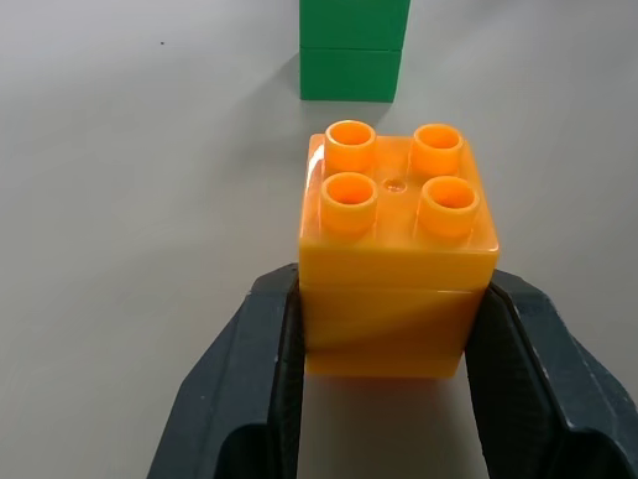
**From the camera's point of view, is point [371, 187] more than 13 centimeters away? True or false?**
false

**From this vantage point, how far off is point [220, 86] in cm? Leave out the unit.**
16.4

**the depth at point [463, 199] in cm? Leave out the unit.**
7.9

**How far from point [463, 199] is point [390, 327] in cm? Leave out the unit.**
2.6

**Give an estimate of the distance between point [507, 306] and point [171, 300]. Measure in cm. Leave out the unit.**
6.8

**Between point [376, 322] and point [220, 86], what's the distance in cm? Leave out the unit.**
11.1

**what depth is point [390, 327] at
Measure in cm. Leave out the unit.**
8.6

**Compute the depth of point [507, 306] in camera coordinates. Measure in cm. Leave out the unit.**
7.4

